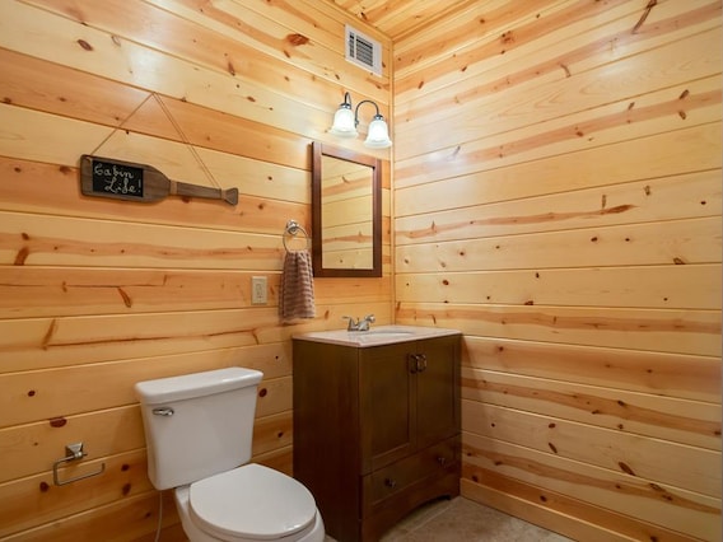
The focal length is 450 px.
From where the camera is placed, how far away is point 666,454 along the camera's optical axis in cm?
171

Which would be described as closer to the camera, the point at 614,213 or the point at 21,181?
the point at 21,181

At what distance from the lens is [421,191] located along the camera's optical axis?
2509mm

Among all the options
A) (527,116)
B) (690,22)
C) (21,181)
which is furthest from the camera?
(527,116)

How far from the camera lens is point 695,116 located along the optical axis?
1.65 metres

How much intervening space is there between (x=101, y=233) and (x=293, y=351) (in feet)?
3.14

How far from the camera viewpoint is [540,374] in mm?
2040

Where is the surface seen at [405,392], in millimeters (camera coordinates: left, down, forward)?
(-195, 541, 1986)

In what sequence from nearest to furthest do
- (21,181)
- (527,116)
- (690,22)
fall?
(21,181) → (690,22) → (527,116)

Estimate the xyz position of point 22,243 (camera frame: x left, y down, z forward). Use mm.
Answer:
(1086, -88, 1409)

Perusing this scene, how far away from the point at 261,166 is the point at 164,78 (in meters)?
0.51

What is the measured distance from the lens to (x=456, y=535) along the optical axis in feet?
6.42

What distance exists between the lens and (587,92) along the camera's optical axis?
6.27 feet

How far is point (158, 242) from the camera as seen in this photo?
170 cm

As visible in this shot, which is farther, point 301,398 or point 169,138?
point 301,398

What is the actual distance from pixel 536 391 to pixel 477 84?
154 cm

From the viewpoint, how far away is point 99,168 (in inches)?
61.3

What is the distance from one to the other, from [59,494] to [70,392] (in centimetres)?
33

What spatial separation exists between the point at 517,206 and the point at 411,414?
109 cm

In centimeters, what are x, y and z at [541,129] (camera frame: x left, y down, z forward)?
(-82, -65, 205)

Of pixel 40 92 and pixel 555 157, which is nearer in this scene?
pixel 40 92

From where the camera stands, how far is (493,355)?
2207 millimetres

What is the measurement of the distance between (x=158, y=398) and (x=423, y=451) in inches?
47.5
